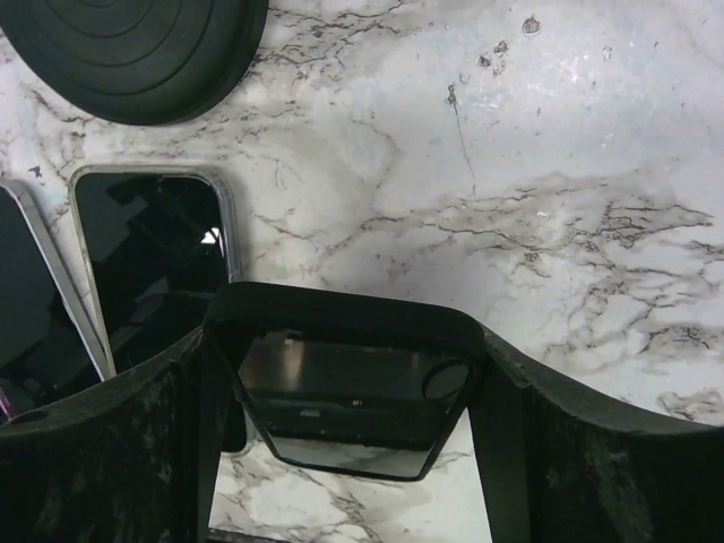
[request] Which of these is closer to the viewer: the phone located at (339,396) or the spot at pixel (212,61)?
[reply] The phone located at (339,396)
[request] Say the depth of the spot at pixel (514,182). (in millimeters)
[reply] 176 mm
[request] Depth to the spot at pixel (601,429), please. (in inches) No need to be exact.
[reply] 2 in
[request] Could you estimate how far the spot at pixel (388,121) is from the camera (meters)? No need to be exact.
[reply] 0.18 m
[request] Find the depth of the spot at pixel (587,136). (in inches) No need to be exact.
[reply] 7 in
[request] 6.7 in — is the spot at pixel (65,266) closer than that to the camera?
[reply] No
